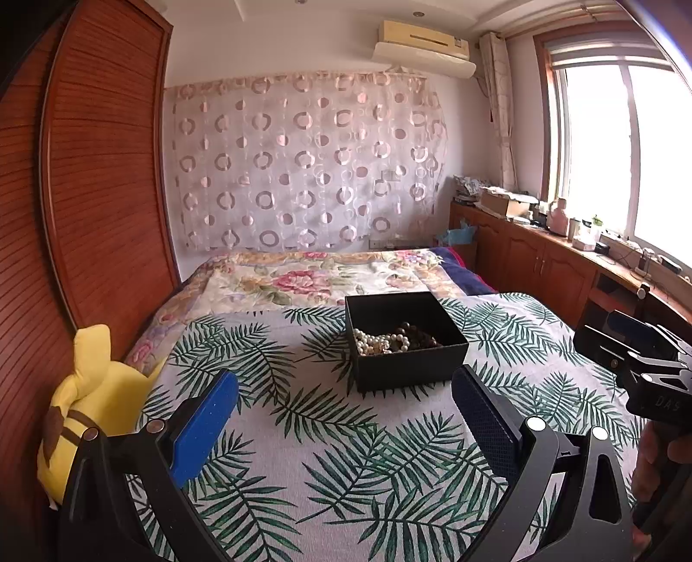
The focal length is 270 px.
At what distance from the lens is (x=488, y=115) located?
71.46 inches

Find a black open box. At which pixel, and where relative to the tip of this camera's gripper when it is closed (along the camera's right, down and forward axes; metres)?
[407, 368], offset (0.067, 0.045, 0.144)

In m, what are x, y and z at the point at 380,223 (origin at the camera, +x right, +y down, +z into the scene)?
(0.293, -0.599, 2.177)

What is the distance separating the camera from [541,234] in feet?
4.086

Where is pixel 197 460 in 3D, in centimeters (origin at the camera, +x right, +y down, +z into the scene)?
(-5.0, 5.6, 6.7)

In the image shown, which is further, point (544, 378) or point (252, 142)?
point (252, 142)

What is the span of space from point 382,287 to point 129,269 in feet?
3.537

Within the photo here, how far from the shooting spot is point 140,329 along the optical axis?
82.7cm

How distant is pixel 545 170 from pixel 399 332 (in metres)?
2.055

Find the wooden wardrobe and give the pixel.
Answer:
(87, 195)

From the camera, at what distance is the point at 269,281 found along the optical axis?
1.215m

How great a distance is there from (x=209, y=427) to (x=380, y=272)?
1.262m

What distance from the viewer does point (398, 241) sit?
2235 millimetres

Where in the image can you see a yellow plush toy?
[91, 407]

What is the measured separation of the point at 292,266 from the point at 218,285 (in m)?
0.423

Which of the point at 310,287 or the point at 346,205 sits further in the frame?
the point at 346,205

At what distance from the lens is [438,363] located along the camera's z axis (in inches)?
10.95

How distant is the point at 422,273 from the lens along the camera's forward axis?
1.309 metres

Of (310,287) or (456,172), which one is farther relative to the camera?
(456,172)

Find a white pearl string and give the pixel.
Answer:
[376,344]

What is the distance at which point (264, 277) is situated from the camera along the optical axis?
1.264 m

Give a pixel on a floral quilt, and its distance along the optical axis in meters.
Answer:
[312, 277], 1.272 meters
